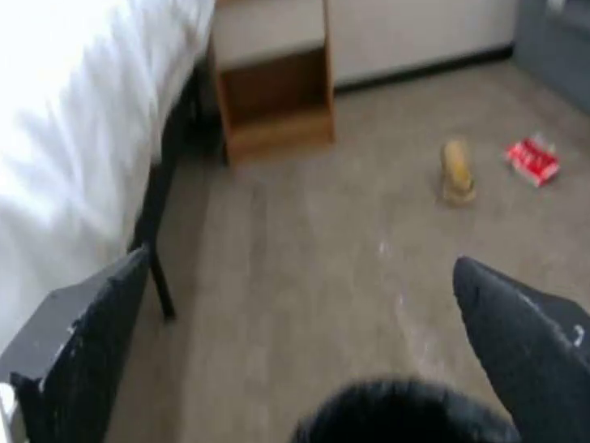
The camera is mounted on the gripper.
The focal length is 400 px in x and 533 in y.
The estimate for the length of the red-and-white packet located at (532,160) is 14.7 centimetres.
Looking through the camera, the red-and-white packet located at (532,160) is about 112.8 centimetres away.
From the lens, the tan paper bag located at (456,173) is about 107.8 centimetres away.
